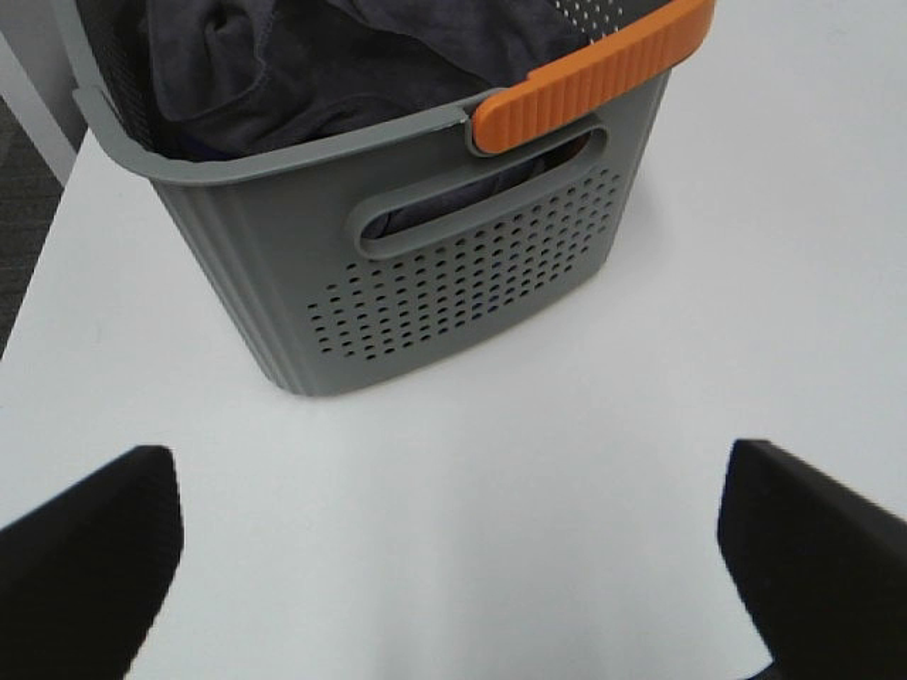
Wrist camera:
Prompt: Where is the grey perforated basket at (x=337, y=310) left-right relative to the gripper fingers, and how far, in cm?
Response: left 4.9 cm

Prompt: Looking at this photo, what's the depth of the grey perforated basket, in cm?
Response: 32.3 cm

